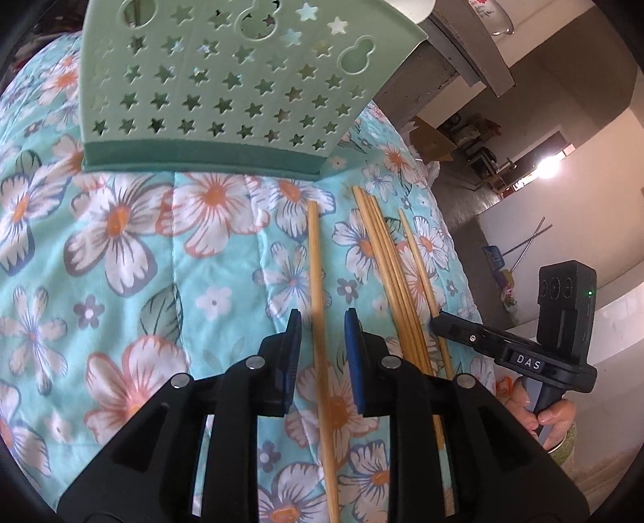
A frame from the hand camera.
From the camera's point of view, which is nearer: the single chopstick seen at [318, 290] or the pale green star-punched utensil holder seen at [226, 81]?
the pale green star-punched utensil holder
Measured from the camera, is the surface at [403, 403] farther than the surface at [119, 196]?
no
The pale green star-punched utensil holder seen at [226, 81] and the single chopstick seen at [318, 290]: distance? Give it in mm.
132 mm
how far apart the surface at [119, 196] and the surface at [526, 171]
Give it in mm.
5038 mm
